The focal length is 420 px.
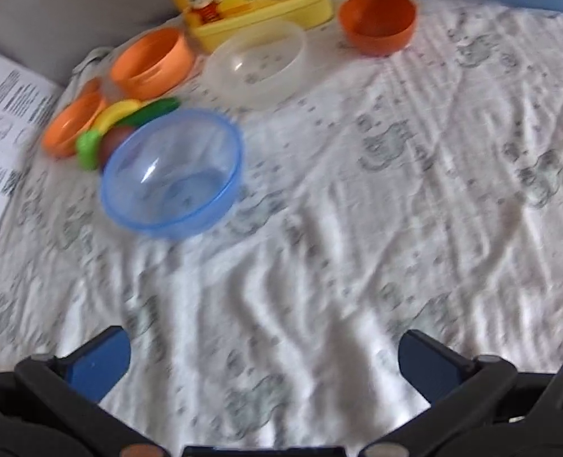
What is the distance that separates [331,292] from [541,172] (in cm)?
15.4

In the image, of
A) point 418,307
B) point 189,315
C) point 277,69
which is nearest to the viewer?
point 418,307

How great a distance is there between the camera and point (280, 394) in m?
0.213

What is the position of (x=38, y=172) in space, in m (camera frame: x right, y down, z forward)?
(-0.289, -0.068, 0.436)

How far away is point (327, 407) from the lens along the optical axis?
7.91 inches

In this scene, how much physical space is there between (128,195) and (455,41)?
0.959 ft

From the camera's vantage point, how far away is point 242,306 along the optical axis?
0.249m

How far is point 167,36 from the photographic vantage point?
0.430 metres

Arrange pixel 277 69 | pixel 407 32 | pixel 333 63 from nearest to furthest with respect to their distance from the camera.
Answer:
1. pixel 407 32
2. pixel 333 63
3. pixel 277 69

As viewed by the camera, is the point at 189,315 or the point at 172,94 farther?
the point at 172,94

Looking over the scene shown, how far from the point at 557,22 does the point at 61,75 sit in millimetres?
715

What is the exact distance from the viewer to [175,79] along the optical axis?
15.94 inches

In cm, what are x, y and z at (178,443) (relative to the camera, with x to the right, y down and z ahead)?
(-5.9, 12.5, 21.4)

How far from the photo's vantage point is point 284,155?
0.304 meters

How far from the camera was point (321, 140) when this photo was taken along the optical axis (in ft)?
0.983

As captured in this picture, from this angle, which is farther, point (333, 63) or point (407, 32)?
point (333, 63)

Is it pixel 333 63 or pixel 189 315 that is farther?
pixel 333 63

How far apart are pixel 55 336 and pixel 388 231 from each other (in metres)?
0.265

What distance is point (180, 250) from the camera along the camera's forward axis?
28.9 centimetres

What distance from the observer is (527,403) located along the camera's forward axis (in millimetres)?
74

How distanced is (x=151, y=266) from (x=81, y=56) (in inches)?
18.84

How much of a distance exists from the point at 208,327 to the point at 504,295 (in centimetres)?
17.4

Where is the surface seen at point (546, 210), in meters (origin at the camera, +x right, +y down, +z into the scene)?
(0.157, -0.011, 0.211)
